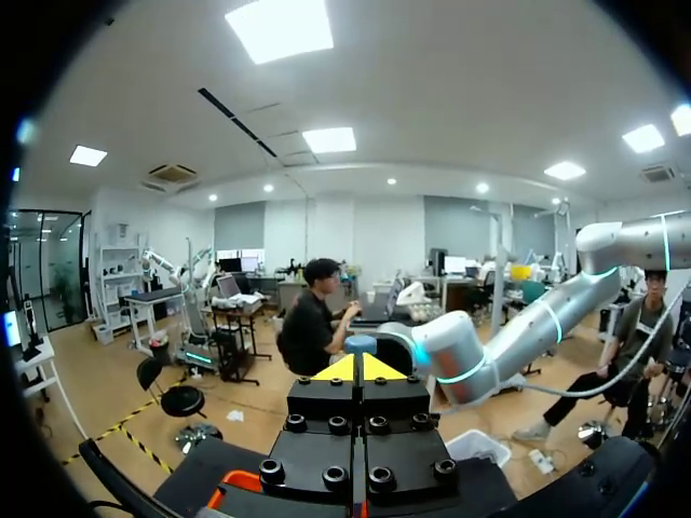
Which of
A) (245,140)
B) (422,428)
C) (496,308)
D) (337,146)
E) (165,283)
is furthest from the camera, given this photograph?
(165,283)

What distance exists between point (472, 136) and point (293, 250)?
4.251m

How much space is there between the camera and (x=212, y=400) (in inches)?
56.42

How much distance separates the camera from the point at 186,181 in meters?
3.057

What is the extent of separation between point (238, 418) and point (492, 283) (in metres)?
4.471

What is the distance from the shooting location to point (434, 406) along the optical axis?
1547 mm

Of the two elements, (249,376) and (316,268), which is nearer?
(316,268)

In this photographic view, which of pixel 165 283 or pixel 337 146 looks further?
pixel 165 283

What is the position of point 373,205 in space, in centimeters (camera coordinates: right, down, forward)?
(36.5, -142.0, 490.6)

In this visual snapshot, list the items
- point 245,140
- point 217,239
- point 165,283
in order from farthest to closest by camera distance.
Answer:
point 217,239
point 165,283
point 245,140

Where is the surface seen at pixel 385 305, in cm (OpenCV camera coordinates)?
(24.3, 29.6, 186.4)

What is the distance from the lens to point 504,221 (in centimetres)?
478.3

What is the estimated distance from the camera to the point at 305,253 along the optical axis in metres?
5.094

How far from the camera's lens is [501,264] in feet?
5.499

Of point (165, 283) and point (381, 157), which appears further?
point (165, 283)

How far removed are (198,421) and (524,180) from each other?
535.1 centimetres

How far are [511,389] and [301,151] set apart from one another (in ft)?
12.269

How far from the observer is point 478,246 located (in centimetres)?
486.4

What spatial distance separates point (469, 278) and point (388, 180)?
8.321 feet

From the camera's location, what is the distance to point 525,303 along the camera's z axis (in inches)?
72.91

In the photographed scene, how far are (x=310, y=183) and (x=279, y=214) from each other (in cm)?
147.4

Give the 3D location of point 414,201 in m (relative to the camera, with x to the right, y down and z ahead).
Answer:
(1.286, -1.539, 4.859)

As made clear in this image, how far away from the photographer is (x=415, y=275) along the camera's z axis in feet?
16.335
